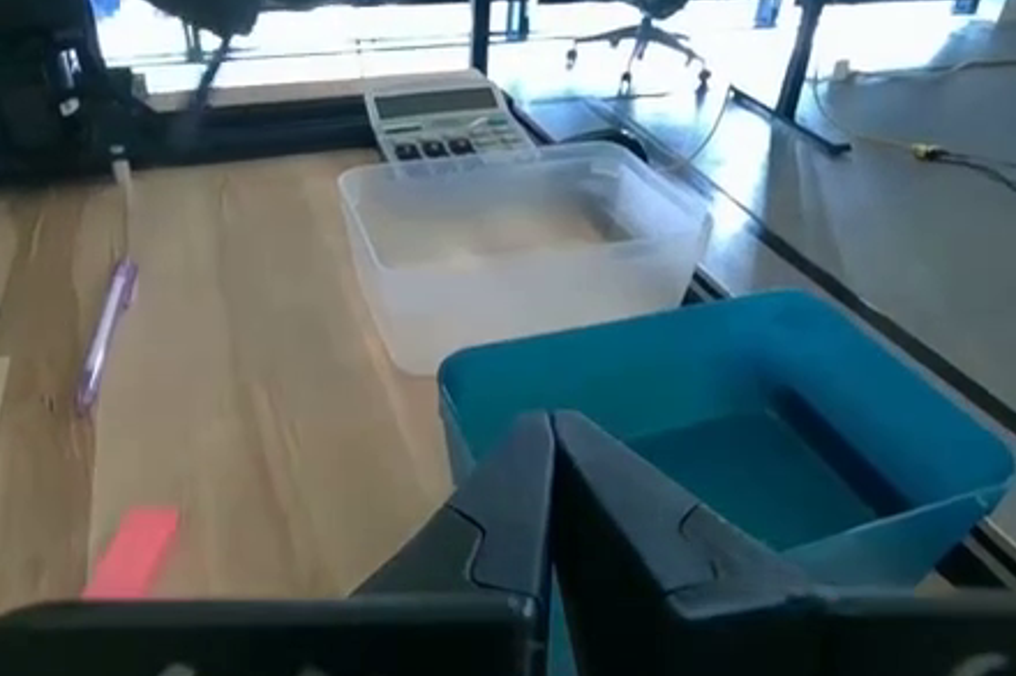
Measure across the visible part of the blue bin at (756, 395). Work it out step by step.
Actual size ≈ 18.8 cm
Opposite edges: (482, 346), (1006, 490)
Apparent size = sqrt((1006 - 482)^2 + (490 - 346)^2) = 543 px
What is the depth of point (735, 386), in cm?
35.9
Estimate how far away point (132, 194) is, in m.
0.532
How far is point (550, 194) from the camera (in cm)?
50.3
